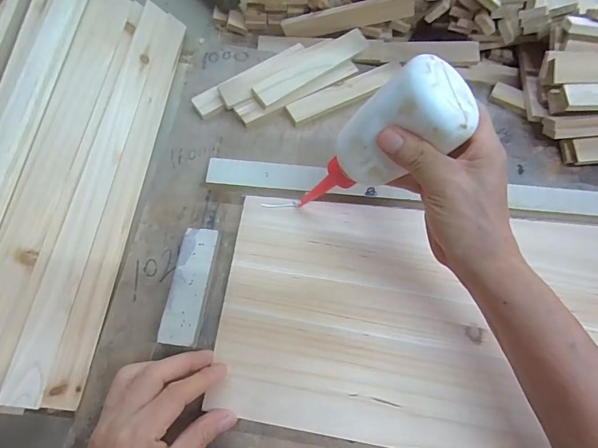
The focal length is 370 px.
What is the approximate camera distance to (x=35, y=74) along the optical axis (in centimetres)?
36.5

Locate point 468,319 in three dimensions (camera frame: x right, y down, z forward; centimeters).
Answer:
(15.2, 8.6, 33.4)

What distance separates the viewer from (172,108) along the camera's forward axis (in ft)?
1.423

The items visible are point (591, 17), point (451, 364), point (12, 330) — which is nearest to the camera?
point (12, 330)

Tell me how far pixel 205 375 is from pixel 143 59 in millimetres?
358

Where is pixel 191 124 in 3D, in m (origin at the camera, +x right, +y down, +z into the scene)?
(-0.120, -0.111, 0.418)

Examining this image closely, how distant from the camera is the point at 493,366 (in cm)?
32.1

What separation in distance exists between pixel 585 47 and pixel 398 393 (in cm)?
41.8

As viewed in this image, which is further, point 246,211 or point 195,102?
point 195,102

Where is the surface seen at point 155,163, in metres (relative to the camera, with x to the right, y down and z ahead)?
(-0.154, -0.065, 0.399)

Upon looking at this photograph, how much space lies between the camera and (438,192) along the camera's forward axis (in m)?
0.243

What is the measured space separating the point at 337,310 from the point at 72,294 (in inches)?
8.95

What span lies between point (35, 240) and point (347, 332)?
27.9cm

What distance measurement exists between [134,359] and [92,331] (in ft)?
0.142

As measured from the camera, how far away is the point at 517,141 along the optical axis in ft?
1.414

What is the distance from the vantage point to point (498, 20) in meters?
0.435

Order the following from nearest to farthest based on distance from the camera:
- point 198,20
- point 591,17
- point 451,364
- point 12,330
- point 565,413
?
1. point 565,413
2. point 12,330
3. point 451,364
4. point 591,17
5. point 198,20

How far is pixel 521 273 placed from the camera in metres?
0.243

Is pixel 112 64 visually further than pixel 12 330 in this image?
Yes

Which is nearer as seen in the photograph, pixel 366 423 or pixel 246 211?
pixel 366 423

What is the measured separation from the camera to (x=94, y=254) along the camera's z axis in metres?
0.337

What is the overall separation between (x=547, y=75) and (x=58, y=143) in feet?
1.679

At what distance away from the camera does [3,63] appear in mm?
360
